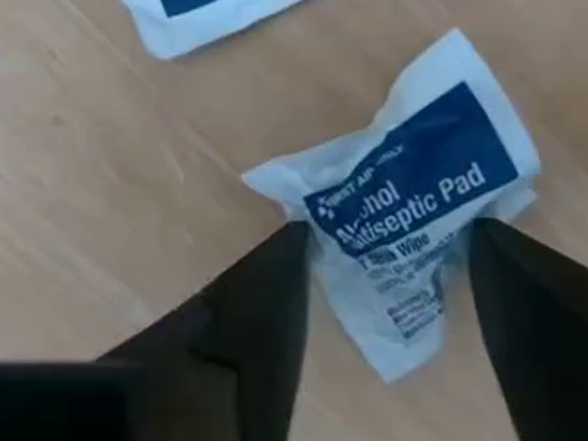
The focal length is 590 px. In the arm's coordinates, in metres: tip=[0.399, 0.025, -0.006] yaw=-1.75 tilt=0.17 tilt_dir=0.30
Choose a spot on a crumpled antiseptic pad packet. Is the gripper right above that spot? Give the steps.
Crumpled antiseptic pad packet: pixel (405, 196)
Where the gripper would land: (387, 241)
Gap right in the picture ~ 0.002 m
Gap up in the picture ~ 0.012 m
Picture right, in the arm's axes = (cos(yaw), sin(yaw)) = (cos(-1.75), sin(-1.75)) = (-0.178, -0.984)
Picture up, in the arm's axes = (-sin(yaw), cos(yaw)) = (0.984, -0.178)
Move = gap right * picture right + gap up * picture up = 0.002 * (-0.178, -0.984) + 0.012 * (0.984, -0.178) = (0.011, -0.004) m
Target = tip + move = (0.399, 0.025) + (0.011, -0.004) = (0.410, 0.021) m
Distance to move = sqrt(0.011**2 + (-0.004)**2) = 0.012 m
Lined up (within 0.02 m)? 0.012 < 0.02, so yes
